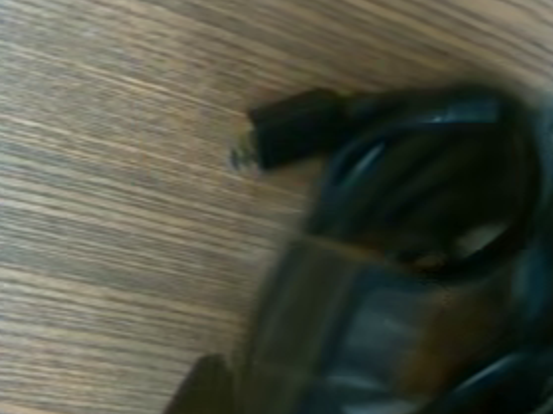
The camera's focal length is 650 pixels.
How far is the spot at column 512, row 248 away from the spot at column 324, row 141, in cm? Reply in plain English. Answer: The distance is about 6.3 centimetres.
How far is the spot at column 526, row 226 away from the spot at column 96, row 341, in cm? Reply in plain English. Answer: The distance is about 11.6 centimetres.
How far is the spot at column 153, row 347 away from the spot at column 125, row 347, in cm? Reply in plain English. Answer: The distance is about 0.7 centimetres.
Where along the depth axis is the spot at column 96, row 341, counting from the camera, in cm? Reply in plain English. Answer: About 15.7 centimetres.
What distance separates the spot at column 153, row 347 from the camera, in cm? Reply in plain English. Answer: 16.1 centimetres or so.
